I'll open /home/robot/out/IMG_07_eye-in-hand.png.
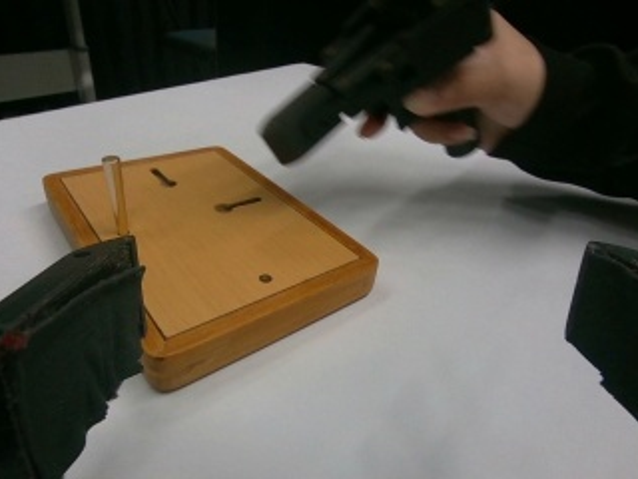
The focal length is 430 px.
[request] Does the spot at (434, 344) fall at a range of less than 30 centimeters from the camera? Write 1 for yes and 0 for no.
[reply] 1
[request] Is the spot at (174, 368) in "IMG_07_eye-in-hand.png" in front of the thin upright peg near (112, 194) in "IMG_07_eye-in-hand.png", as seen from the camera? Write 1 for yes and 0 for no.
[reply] 1
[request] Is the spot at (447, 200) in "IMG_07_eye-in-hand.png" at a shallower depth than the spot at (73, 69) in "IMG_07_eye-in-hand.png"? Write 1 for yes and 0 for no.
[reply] 1
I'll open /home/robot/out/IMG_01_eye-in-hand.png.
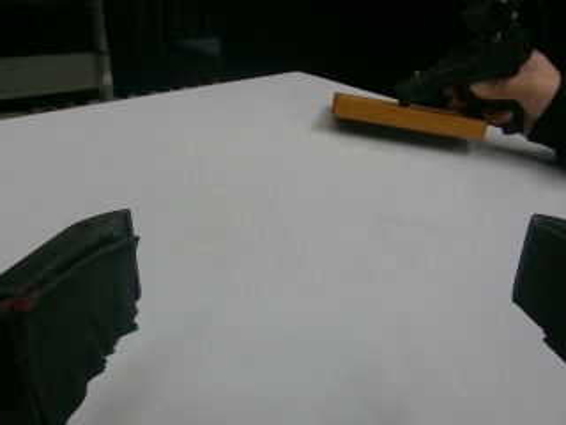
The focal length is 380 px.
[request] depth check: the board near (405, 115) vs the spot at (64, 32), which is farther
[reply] The spot at (64, 32)
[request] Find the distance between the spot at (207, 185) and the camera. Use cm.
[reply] About 30.4 centimeters
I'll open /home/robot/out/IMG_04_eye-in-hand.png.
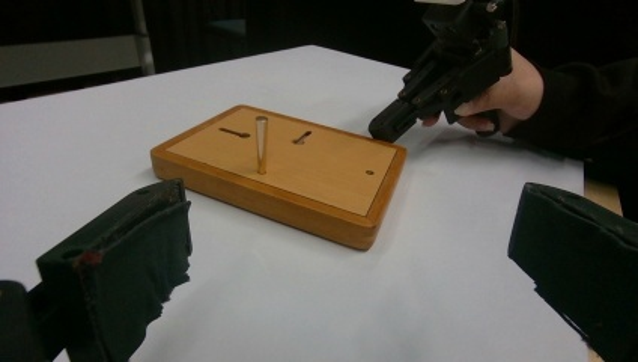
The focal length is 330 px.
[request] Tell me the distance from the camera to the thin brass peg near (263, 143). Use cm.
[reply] About 21.9 centimeters
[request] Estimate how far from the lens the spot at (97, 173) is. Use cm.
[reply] About 24.0 centimeters
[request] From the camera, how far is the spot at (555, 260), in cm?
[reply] About 7.4 centimeters
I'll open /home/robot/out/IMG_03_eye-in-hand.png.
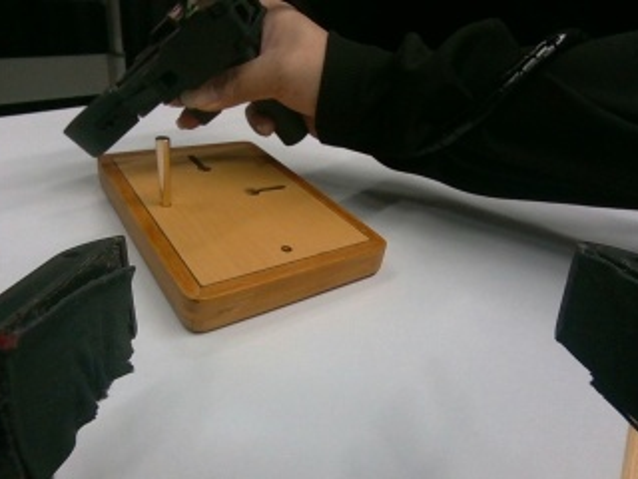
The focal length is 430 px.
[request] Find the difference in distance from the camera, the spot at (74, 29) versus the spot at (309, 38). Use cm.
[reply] About 117.2 centimeters
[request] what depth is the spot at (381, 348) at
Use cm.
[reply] About 20.2 centimeters
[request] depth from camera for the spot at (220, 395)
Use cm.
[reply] About 16.6 centimeters
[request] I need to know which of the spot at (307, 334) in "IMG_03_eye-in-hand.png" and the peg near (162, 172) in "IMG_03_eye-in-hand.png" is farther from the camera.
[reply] The peg near (162, 172) in "IMG_03_eye-in-hand.png"
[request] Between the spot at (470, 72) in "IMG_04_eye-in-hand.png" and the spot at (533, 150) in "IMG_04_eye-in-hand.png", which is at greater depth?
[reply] The spot at (533, 150) in "IMG_04_eye-in-hand.png"
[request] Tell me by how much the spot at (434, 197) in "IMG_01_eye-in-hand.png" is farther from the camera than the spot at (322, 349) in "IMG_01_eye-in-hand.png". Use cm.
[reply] About 15.3 centimeters
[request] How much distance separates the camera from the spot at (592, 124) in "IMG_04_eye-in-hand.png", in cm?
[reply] About 30.0 centimeters
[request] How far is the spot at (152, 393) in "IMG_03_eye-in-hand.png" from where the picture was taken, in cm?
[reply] About 16.1 centimeters
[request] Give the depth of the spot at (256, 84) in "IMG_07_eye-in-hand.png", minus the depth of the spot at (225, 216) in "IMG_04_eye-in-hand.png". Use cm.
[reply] 35.3 centimeters
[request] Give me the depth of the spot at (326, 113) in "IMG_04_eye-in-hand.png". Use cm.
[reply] About 38.3 centimeters
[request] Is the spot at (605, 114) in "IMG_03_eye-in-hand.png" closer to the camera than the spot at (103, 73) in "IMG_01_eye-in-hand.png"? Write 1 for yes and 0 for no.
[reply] 1
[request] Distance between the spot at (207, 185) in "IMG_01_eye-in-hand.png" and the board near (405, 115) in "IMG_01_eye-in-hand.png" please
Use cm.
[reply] About 24.5 centimeters
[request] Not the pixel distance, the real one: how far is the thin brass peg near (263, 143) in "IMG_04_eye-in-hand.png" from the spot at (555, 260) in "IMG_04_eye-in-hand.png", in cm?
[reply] About 17.7 centimeters
